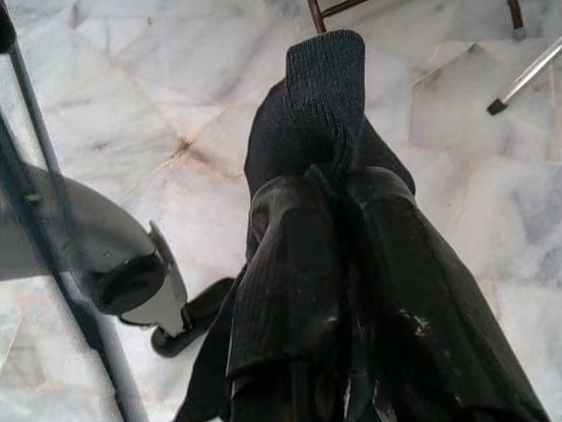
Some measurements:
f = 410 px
* **farther from camera (pixel (29, 379) vs pixel (3, 255)):** pixel (29, 379)
* **pixel (248, 38) vs pixel (325, 179) closest:** pixel (325, 179)
* **pixel (102, 51) to pixel (322, 68) depth separation:** 1.038 meters
* **pixel (494, 258) distance from viewpoint:** 0.760 meters
* **3D dist pixel (3, 255) to pixel (102, 51):** 1.028 meters
